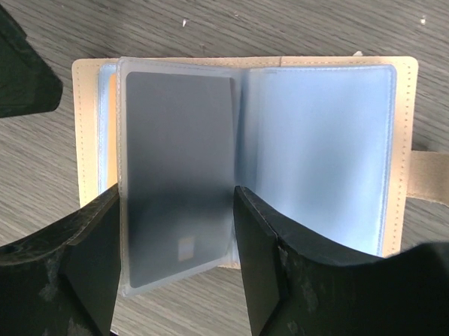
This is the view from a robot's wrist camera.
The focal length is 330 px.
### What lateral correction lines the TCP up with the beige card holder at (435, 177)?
right by 112 mm

